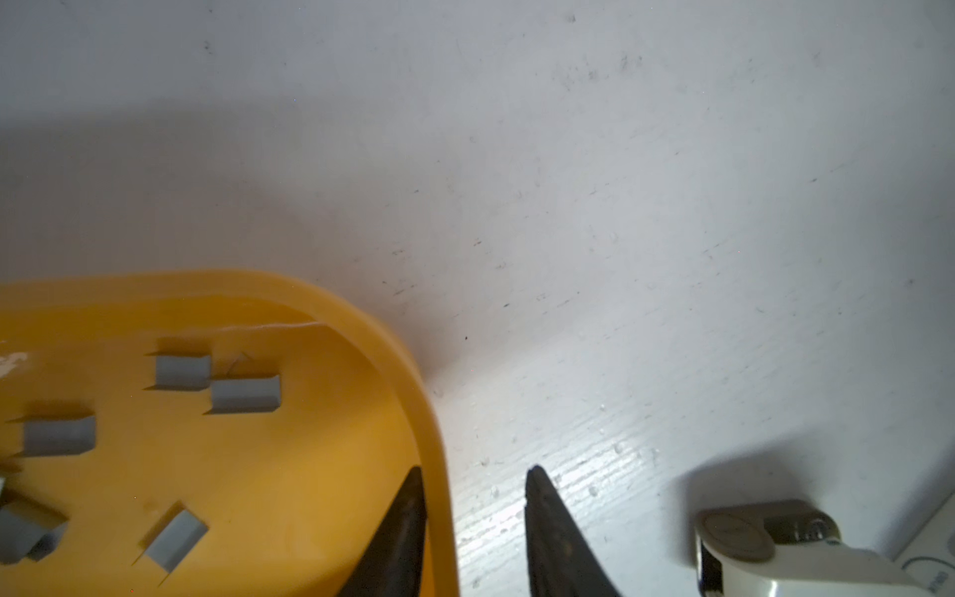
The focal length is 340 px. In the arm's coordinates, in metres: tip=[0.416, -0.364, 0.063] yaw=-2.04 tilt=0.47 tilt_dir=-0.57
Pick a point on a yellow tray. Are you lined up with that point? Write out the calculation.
Yellow tray: pixel (290, 477)
Going straight down, the gripper lands at: (466, 422)
Offset right in the image ≈ -0.071 m
Offset up in the image ≈ -0.018 m
Image right, in the arm's axes = (cos(yaw), sin(yaw)) = (cos(-2.04), sin(-2.04)) = (-0.452, -0.892)
Image up, in the arm's axes = (-sin(yaw), cos(yaw)) = (0.892, -0.452)
Move = offset right · image right + offset up · image up = -0.071 · (-0.452, -0.892) + (-0.018) · (0.892, -0.452) = (0.016, 0.071) m
New position = tip + move = (0.416, -0.364) + (0.016, 0.071) = (0.432, -0.293) m
Distance to move = √(0.016² + 0.071²) = 0.073 m
Lined up (within 0.02 m)? 0.073 ≥ 0.02, so no
